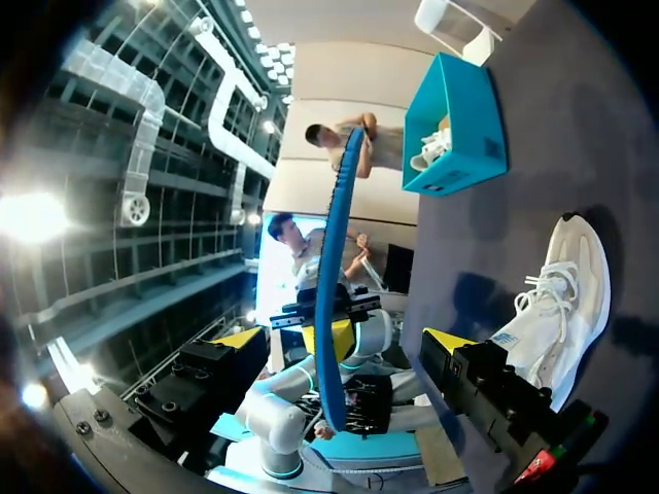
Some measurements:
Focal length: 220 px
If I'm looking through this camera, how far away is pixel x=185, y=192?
150.2 in.
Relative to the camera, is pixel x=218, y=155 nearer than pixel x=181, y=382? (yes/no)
No.
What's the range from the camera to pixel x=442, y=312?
23.4 in.
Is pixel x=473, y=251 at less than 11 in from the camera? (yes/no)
No.
